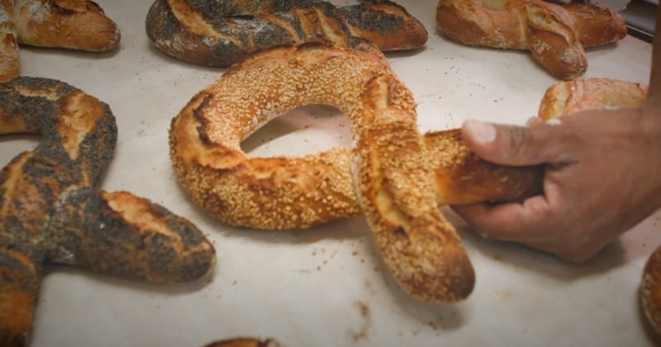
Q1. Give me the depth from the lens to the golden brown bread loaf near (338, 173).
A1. 57.5 centimetres

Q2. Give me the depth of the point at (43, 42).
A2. 76.9 centimetres

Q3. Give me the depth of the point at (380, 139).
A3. 57.4 centimetres

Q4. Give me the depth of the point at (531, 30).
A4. 79.8 centimetres

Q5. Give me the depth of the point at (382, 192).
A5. 54.3 centimetres

